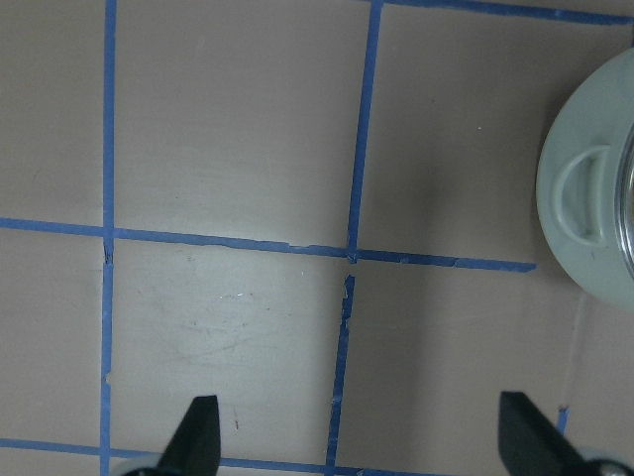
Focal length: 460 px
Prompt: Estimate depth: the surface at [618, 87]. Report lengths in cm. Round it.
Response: That's 33 centimeters.

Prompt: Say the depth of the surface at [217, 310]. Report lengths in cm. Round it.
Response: Roughly 46 centimeters from the viewpoint.

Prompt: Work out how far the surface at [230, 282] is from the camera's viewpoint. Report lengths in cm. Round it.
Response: It's roughly 46 centimeters from the lens.

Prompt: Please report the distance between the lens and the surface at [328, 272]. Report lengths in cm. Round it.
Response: Somewhere near 45 centimeters.

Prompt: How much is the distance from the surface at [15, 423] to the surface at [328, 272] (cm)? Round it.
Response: I'd say 37 centimeters.

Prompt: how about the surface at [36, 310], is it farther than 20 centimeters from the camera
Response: Yes

